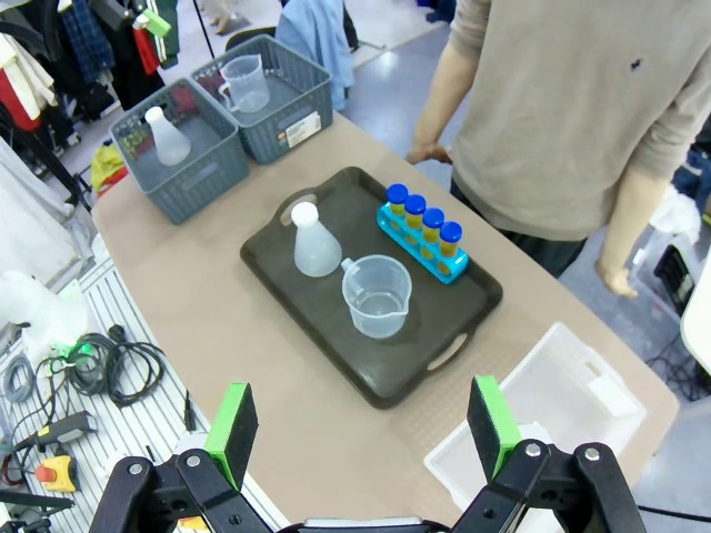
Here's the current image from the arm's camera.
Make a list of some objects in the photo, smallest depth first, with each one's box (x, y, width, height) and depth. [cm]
1. white plastic tray: [424, 323, 223, 210], 57.2 cm
2. dark brown tray: [241, 168, 261, 241], 64.4 cm
3. clear plastic beaker: [341, 255, 71, 84], 64.5 cm
4. white plastic bottle: [291, 202, 51, 76], 64.9 cm
5. blue test tube rack: [377, 202, 92, 82], 69.0 cm
6. gray plastic basket: [111, 79, 138, 145], 72.8 cm
7. gray plastic basket: [191, 36, 142, 128], 75.4 cm
8. white plastic bottle: [144, 107, 47, 60], 81.7 cm
9. clear plastic beaker: [219, 54, 51, 59], 84.2 cm
10. white plastic tray: [630, 230, 73, 93], 149.0 cm
11. light blue cloth: [276, 0, 78, 111], 162.9 cm

